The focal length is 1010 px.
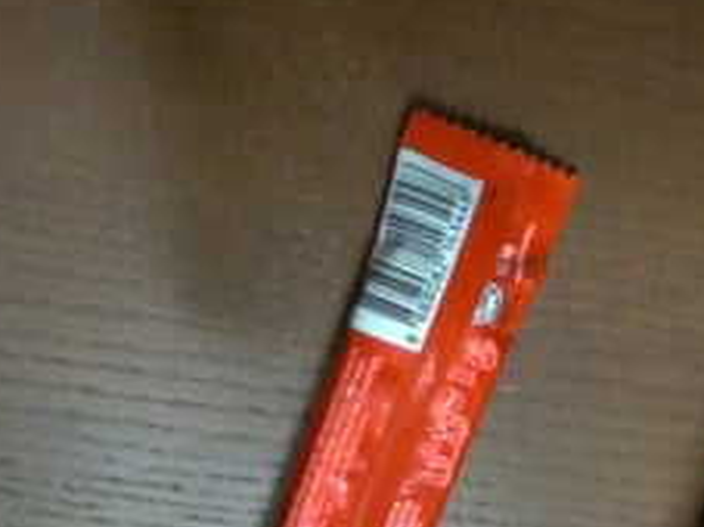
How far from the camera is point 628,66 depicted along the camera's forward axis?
0.18m

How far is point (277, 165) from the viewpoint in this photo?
18.6 centimetres

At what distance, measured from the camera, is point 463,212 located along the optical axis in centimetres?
18.1

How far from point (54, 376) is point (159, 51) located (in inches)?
2.36

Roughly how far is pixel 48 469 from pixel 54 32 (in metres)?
0.08

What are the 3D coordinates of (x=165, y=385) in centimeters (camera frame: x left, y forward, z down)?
(3.2, 19.1, 2.2)

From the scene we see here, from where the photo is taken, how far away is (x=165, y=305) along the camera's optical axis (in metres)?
0.19

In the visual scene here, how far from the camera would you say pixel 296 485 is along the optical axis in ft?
0.61

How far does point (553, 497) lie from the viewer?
0.638 feet

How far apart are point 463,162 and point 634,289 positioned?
0.04 m

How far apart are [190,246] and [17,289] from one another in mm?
30

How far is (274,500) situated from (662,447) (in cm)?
7.6

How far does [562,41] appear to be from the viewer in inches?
7.26

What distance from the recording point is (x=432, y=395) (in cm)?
18.3

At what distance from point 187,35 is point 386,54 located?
34 mm

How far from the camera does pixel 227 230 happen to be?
0.19 m

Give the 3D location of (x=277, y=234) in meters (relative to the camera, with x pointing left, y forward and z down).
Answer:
(0.012, 0.188, -0.005)

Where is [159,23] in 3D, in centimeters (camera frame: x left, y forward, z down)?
(3.1, 18.3, -4.1)
